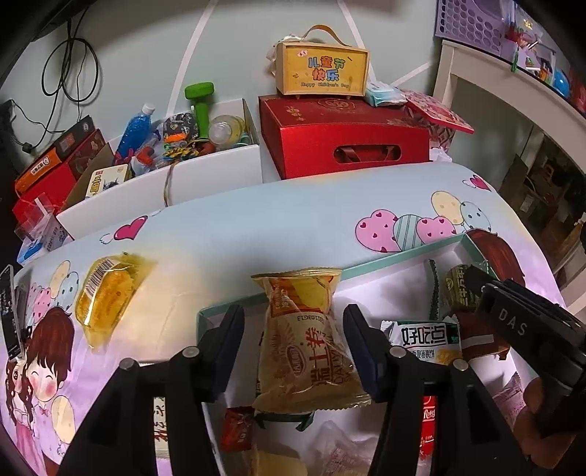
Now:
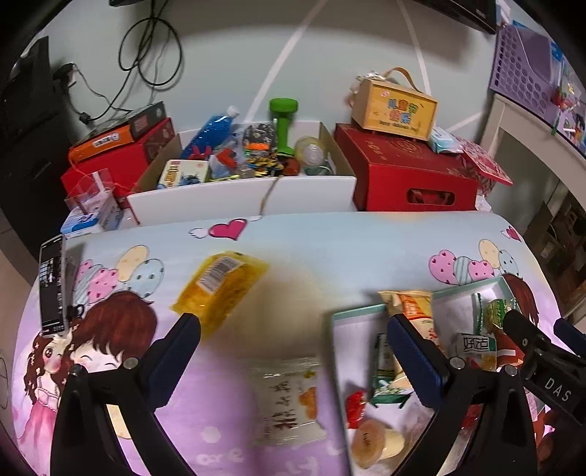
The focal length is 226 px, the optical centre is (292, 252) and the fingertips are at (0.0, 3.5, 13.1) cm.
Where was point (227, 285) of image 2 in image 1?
[107, 289]
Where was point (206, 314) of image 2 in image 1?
[90, 319]
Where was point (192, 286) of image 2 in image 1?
[82, 293]
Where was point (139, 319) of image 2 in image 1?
[63, 331]
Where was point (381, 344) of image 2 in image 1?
[261, 347]
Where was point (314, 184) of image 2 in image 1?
[215, 162]
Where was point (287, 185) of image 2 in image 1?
[185, 170]
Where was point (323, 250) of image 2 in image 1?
[217, 234]
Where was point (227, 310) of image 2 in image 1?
[119, 312]
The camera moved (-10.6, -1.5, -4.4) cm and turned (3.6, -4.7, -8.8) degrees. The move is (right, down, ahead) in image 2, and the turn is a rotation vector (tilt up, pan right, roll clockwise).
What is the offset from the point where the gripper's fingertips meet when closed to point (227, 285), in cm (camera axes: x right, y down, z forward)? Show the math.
Same point in image 1: (107, 289)
Lens distortion: too large to triangulate
Depth ≈ 21.9 cm
Right of the camera ≈ -6.5 cm
Down from the camera ≈ 3.4 cm
From the fingertips = (right, down, depth) − fingertips = (-6.5, 3.4, 21.9) − (0.0, 3.5, 13.1) = (-6.5, -0.1, 8.8) cm
Between the fingers? no
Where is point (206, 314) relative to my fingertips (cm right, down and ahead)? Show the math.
Same point in image 1: (90, 319)
Lens distortion: too large to triangulate
Depth ≈ 20.2 cm
Right of the camera ≈ -8.4 cm
Down from the camera ≈ 6.0 cm
From the fingertips = (right, down, depth) − fingertips = (-8.4, 6.0, 20.2) − (0.0, 3.5, 13.1) = (-8.4, 2.5, 7.1) cm
Between the fingers? no
